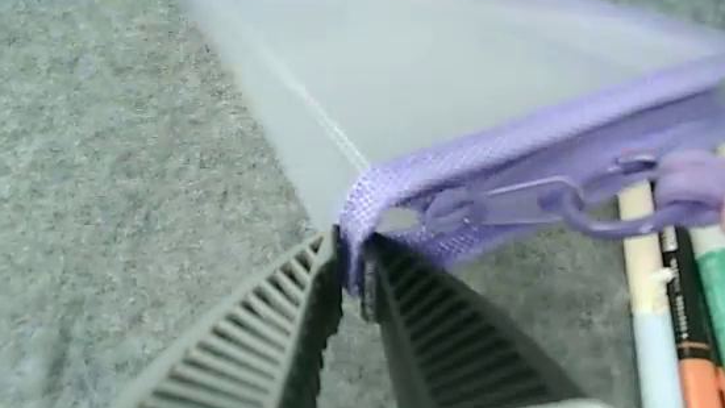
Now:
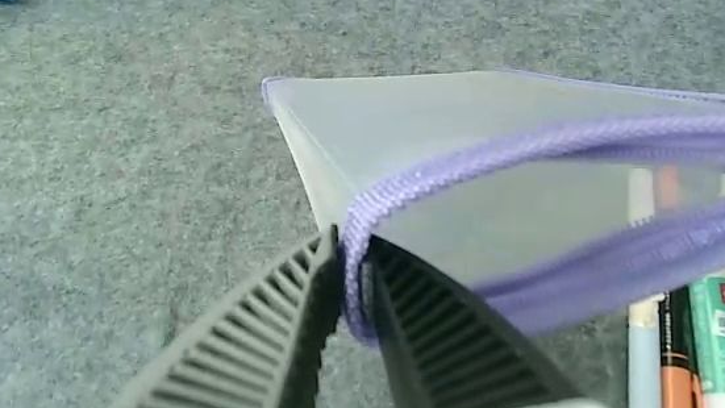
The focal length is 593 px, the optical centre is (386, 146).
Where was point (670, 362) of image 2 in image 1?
[688, 354]
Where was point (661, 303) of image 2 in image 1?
[669, 284]
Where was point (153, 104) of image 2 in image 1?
[51, 89]
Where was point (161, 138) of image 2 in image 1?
[59, 127]
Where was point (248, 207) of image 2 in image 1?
[163, 201]
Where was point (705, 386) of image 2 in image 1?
out of view
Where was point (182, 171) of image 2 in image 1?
[83, 163]
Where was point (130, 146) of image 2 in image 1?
[20, 138]
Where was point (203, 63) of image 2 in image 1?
[114, 43]
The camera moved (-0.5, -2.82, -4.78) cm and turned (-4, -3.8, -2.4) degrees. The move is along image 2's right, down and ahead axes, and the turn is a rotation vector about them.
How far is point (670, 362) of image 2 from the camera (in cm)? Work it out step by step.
Same point in image 1: (688, 354)
Lens distortion: small
Corrected for the turn = (688, 354) rotated by (4, 3.8, 2.4) degrees = (723, 328)
Parallax in x = 723 - 670 = 53 px
Pixels from centre = 723 - 386 = 337 px
Depth = (focal length * move right - pixels from centre * move ahead) / parallax = (593 * (-0.5) - 337 * (-4.78)) / 53 = (-296.5 - (-1610.86)) / 53 = 1314.36 / 53 = 24.8 cm
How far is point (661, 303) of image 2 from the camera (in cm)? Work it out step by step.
Same point in image 1: (669, 284)
Lens distortion: small
Corrected for the turn = (669, 284) rotated by (4, 3.8, 2.4) degrees = (709, 258)
Parallax in x = 709 - 661 = 48 px
Pixels from centre = 709 - 386 = 323 px
Depth = (focal length * move right - pixels from centre * move ahead) / parallax = (593 * (-0.5) - 323 * (-4.78)) / 48 = (-296.5 - (-1543.94)) / 48 = 1247.44 / 48 = 26.0 cm
